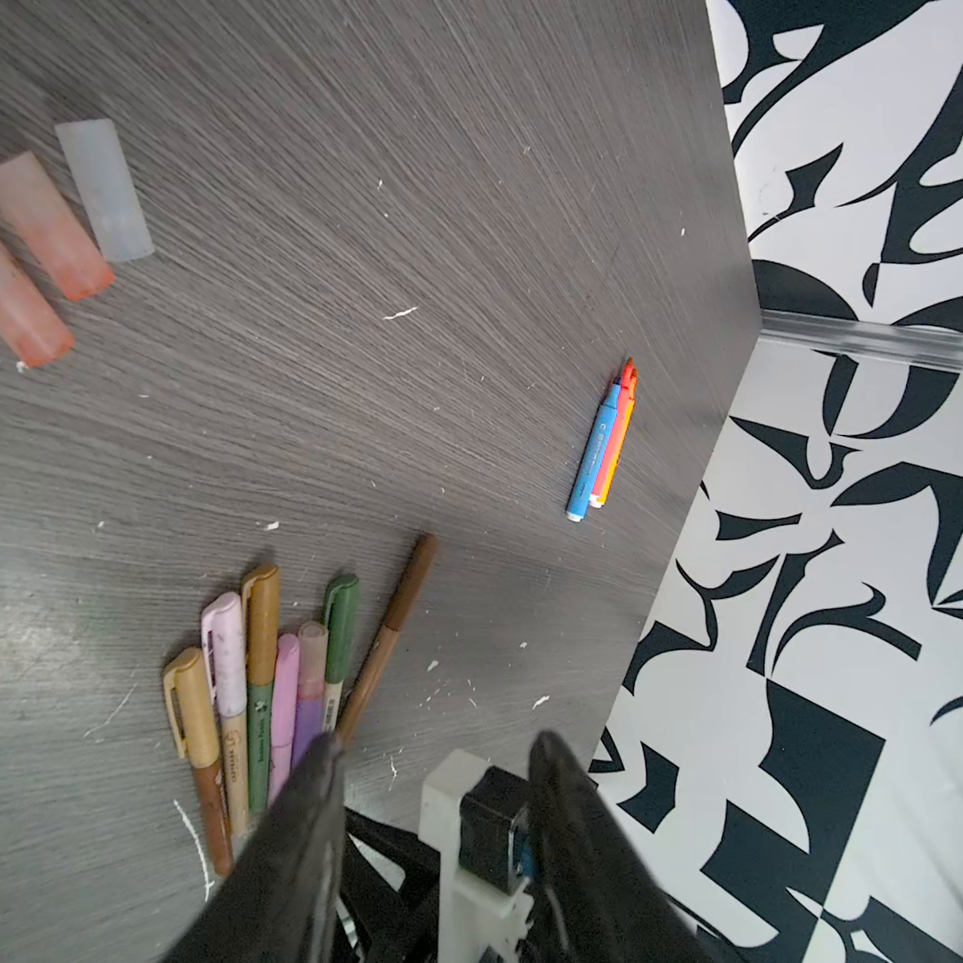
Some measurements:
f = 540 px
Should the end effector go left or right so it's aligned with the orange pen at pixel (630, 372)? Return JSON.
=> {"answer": "right"}
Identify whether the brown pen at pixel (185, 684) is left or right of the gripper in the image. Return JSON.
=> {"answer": "left"}
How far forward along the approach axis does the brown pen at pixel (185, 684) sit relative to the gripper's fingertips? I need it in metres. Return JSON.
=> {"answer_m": 0.104}
